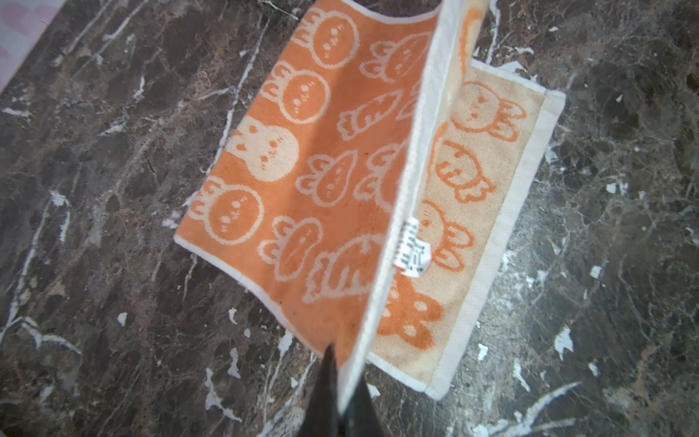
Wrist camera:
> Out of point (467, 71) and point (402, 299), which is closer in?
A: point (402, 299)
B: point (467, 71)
A
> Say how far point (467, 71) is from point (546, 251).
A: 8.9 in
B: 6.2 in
B
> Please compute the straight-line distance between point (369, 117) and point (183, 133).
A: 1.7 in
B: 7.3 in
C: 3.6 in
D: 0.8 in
B
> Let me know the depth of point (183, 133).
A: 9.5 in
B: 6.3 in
A
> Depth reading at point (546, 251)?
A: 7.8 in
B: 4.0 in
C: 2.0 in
A
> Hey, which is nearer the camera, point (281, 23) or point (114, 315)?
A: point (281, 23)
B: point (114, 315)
B
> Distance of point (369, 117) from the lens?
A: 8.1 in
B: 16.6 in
A
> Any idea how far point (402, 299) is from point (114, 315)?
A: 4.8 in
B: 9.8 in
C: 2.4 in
B
